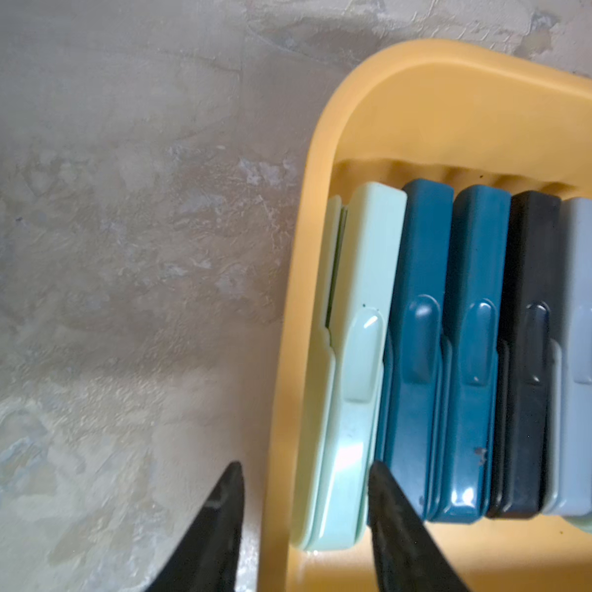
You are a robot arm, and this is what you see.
Q1. left/right distance from the fingertips to the storage box @ (491, 76)
(Unit: millimeters) A rough figure will do. Use signs: + is right.
A1. 58

Q2. To point directly at the storage box @ (491, 76), which way does the arm need to shift in the wrist camera view, upward or downward?
A2. up

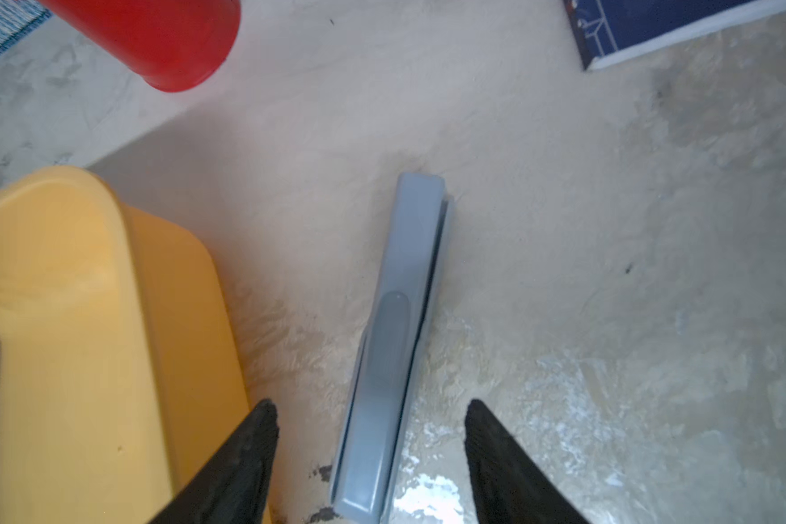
Q3. left/right distance from the fingertips to the grey stapler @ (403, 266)
(Unit: millimeters) A rough figure will do. Positive means right.
A3. 13

Q4. To point directly at the grey stapler, which way does the arm need to shift in the wrist camera view, upward or downward?
A4. up

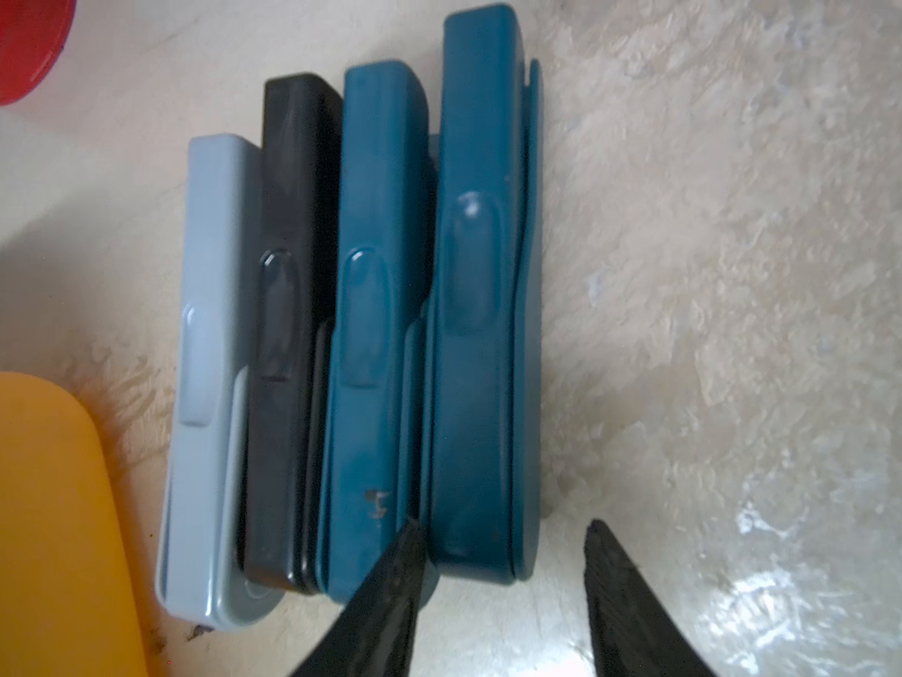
Q5. left/right distance from the fingertips to the outer teal pliers @ (478, 293)
(Unit: millimeters) A rough figure will do. Positive means right.
A5. -7

Q6. To point directly at the outer teal pliers @ (478, 293), which way does the arm need to shift in the wrist camera view, upward or downward?
A6. up

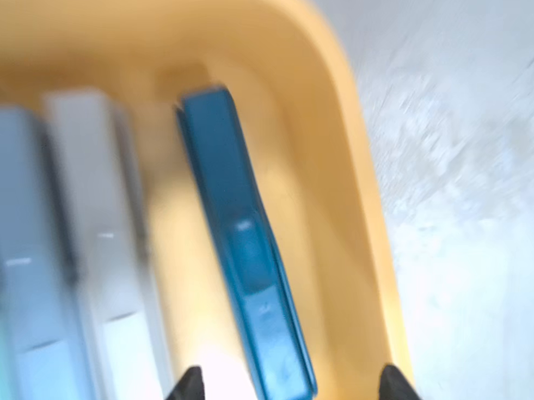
Q7. left/right distance from the fingertips to the storage box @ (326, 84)
(Unit: millimeters) A rough figure will do. Count right as positive.
A7. 10

Q8. To point directly at the storage box, which way does the arm need to shift in the wrist camera view, upward or downward?
A8. up

